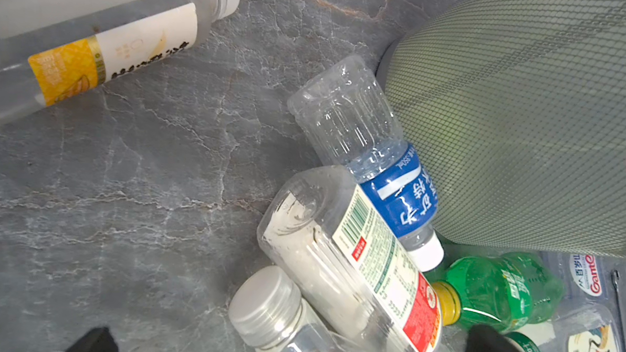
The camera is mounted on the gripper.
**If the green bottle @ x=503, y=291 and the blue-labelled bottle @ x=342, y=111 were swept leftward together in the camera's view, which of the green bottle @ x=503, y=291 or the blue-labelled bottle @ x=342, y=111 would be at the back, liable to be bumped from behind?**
The green bottle.

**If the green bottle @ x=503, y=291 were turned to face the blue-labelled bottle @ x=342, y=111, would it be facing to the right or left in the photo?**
Left.

